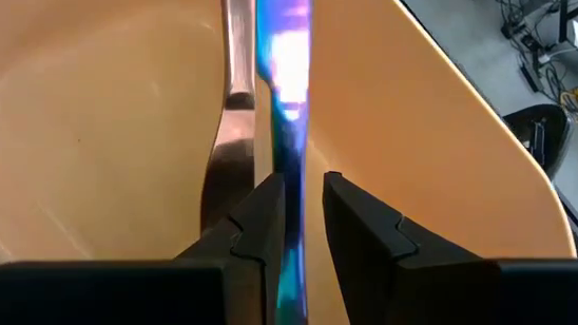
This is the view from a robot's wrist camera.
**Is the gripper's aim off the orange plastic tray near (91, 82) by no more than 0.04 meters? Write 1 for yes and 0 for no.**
0

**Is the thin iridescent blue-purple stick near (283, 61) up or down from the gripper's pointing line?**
up

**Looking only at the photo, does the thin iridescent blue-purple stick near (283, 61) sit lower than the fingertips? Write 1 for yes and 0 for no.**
0

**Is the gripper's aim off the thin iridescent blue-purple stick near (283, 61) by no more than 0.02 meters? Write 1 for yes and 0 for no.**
0

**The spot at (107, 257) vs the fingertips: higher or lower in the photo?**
lower

